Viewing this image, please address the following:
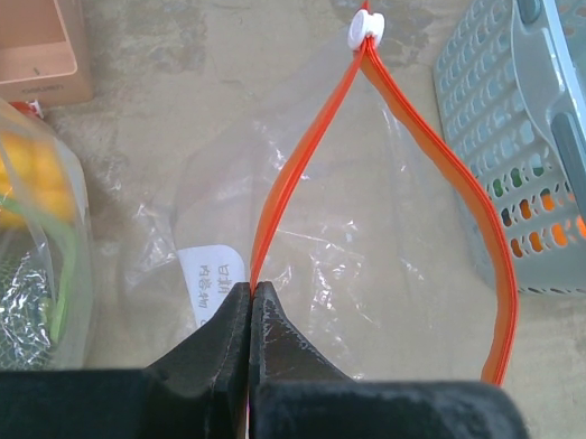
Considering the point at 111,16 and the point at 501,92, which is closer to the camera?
the point at 501,92

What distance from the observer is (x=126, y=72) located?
0.377 metres

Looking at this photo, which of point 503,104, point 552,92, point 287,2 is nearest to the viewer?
point 552,92

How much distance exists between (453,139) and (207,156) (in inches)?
8.09

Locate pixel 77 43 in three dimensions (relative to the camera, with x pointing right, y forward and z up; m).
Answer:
(-0.174, 0.343, 0.143)

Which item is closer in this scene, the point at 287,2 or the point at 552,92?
the point at 552,92

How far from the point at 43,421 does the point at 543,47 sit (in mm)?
273

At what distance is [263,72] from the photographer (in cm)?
39.4

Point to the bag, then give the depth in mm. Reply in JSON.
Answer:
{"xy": [362, 249], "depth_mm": 365}

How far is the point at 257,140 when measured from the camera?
0.376 metres

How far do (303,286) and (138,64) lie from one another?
24.2cm

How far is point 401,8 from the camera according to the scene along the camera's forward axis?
43.1cm

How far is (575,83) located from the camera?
0.222 metres

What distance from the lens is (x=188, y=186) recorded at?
358 mm

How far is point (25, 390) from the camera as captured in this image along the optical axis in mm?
31

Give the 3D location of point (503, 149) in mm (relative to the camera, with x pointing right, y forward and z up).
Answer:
(135, 283, 45)

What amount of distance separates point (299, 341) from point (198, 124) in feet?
1.022

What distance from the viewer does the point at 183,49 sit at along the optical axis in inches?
15.32
